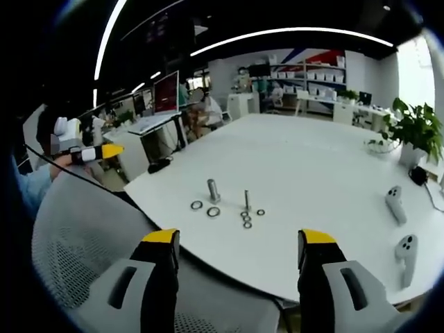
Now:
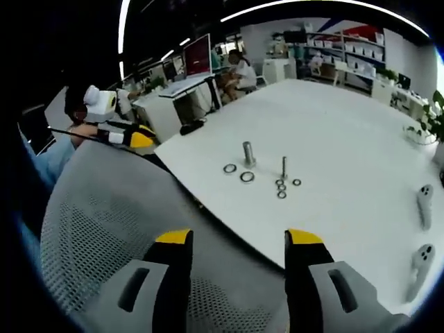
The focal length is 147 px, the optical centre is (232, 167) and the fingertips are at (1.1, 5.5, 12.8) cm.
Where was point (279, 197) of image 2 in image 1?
[245, 227]
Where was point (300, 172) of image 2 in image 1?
[263, 202]
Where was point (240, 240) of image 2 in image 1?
[212, 269]
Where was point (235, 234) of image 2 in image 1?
[207, 264]
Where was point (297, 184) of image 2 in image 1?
[261, 214]
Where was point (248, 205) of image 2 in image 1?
[215, 238]
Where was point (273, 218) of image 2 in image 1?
[241, 247]
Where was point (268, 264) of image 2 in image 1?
[241, 288]
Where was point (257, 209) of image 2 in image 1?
[224, 241]
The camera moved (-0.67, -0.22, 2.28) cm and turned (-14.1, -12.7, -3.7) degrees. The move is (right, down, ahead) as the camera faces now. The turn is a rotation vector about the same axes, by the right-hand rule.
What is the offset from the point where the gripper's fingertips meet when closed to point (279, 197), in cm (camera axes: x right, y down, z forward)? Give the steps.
Same point in image 1: (245, 227)
Lens distortion: small
Without the rotation = (245, 227) rotated by (14.1, 12.7, 3.7) degrees = (274, 191)
Parallax in y = 191 - 197 = -6 px, too small to triangulate
Depth by eye ≈ 29.1 cm
Right of the camera ≈ 9.6 cm
Down from the camera ≈ 6.2 cm
From the fingertips = (right, down, depth) - fingertips = (9.6, 6.2, 29.1) - (1.1, 5.5, 12.8) = (8.5, 0.7, 16.3) cm
Would the fingertips close on that exact spot? no
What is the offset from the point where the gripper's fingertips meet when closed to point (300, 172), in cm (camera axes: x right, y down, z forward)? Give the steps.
Same point in image 1: (263, 202)
Lens distortion: small
Without the rotation = (263, 202) rotated by (14.1, 12.7, 3.7) degrees = (297, 169)
Parallax in x = 297 - 300 = -3 px, too small to triangulate
Depth by eye ≈ 32.5 cm
Right of the camera ≈ 16.2 cm
Down from the camera ≈ 1.2 cm
From the fingertips = (right, down, depth) - fingertips = (16.2, 1.2, 32.5) - (1.1, 5.5, 12.8) = (15.1, -4.3, 19.7) cm
Would the fingertips close on that exact spot? no
